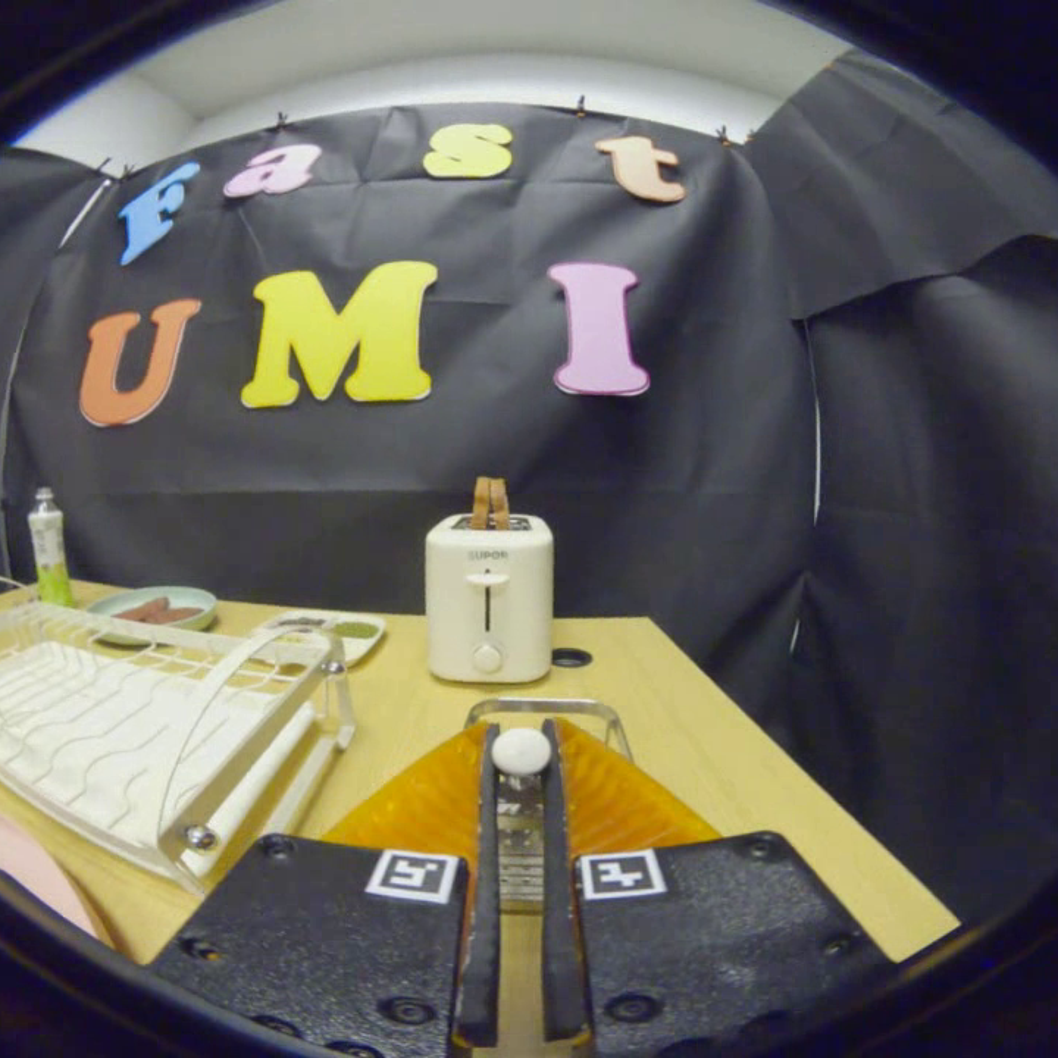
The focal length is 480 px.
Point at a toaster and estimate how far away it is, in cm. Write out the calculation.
Position in the image: (487, 563)
Edges: (426, 598), (551, 598)
Span in the image = 551 - 426 = 125 px
Physical span ≈ 11.5 cm
Distance from the camera = focal length · physical span / span in the image = 480 · 11.5 / 125 = 44.2 cm
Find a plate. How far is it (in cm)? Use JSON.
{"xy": [187, 597], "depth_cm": 62.5}
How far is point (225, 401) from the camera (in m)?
0.688
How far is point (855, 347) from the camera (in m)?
0.592
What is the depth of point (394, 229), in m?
0.677
